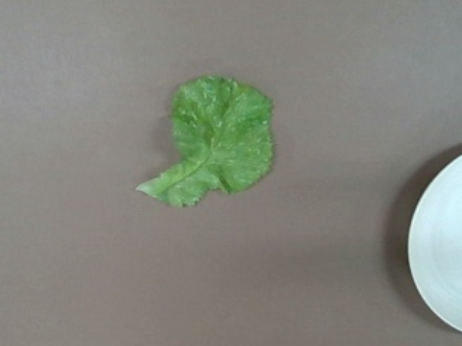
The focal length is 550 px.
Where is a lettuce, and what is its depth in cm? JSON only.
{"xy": [219, 115], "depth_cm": 59.0}
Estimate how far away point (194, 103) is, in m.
0.588
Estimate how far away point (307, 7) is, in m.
0.584
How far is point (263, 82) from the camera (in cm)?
59.8
